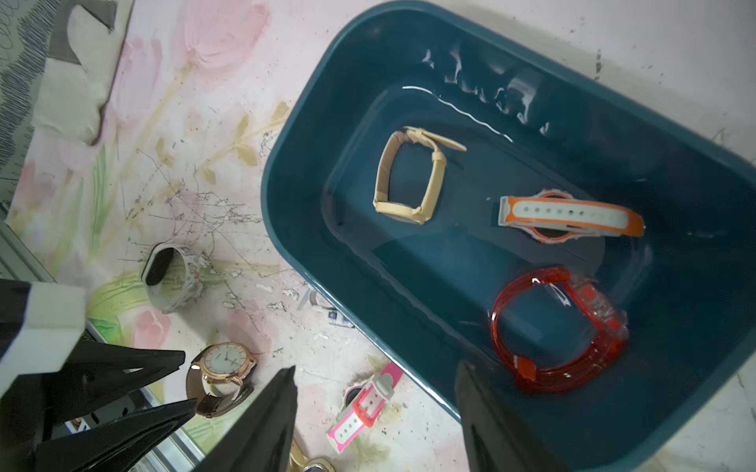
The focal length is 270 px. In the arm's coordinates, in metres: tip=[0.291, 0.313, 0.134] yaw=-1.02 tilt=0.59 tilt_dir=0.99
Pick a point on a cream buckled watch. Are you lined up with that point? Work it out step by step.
Cream buckled watch: at (400, 212)
Spot straight below the gripper: (409, 321)
Offset right in the image ~ -0.006 m
Offset up in the image ~ 0.068 m
Image right, in the arm's axes = (cos(yaw), sin(yaw)) = (cos(-1.02), sin(-1.02)) = (0.523, -0.852)
Image up, in the arm's axes = (-sin(yaw), cos(yaw)) = (0.852, 0.523)
Move = offset right * image right + offset up * image up = -0.006 * (0.523, -0.852) + 0.068 * (0.852, 0.523) = (0.055, 0.041) m
New position = tip + move = (0.291, 0.313) + (0.055, 0.041) = (0.346, 0.354) m
Distance to move = sqrt(0.055**2 + 0.041**2) = 0.069 m
Lined up (within 0.02 m)? 0.069 >= 0.02, so no
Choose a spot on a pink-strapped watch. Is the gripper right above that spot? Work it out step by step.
Pink-strapped watch: at (358, 417)
Spot straight below the gripper: (409, 321)
Offset right in the image ~ -0.035 m
Offset up in the image ~ -0.063 m
Image right, in the arm's axes = (cos(yaw), sin(yaw)) = (cos(-1.02), sin(-1.02)) = (0.523, -0.852)
Image up, in the arm's axes = (-sin(yaw), cos(yaw)) = (0.852, 0.523)
Move = offset right * image right + offset up * image up = -0.035 * (0.523, -0.852) + (-0.063) * (0.852, 0.523) = (-0.072, -0.003) m
New position = tip + move = (0.291, 0.313) + (-0.072, -0.003) = (0.219, 0.310) m
Distance to move = sqrt((-0.072)**2 + (-0.003)**2) = 0.072 m
Lined up (within 0.02 m)? 0.072 >= 0.02, so no
